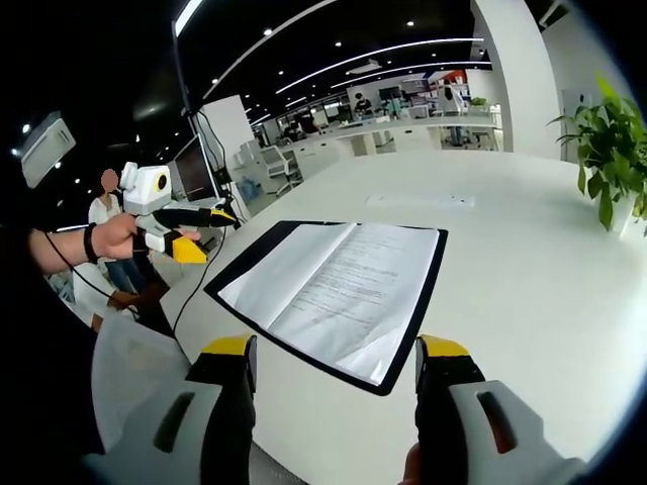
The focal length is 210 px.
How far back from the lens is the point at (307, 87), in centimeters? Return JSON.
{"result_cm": 457.2}

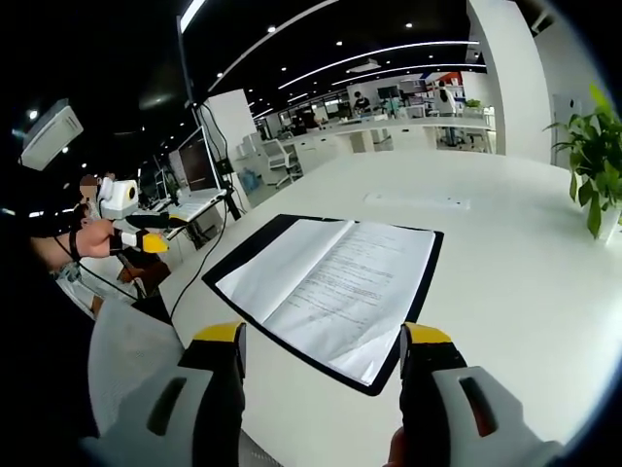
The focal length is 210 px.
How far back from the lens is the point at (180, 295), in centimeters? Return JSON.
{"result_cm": 42.4}

